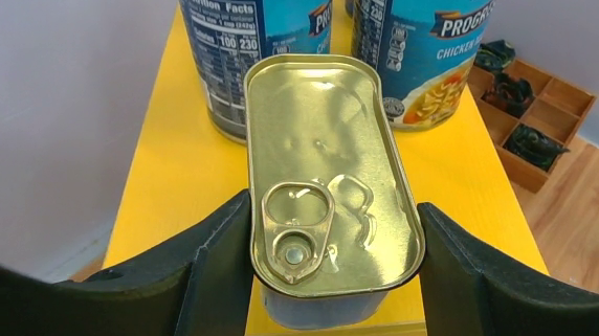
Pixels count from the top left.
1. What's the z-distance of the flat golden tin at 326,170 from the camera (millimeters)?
140 mm
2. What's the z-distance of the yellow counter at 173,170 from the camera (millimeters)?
255 mm
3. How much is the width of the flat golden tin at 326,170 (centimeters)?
5.2 cm
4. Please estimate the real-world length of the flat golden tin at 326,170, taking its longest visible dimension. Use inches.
4.1 in
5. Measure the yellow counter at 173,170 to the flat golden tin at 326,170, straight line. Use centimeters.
15.2 cm
